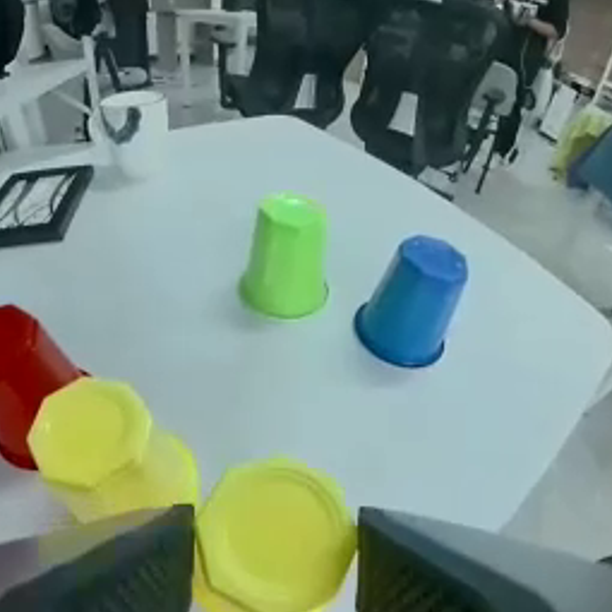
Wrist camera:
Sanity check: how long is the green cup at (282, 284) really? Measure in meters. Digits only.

0.090

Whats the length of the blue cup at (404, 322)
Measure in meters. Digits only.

0.088

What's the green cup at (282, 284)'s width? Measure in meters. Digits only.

0.051

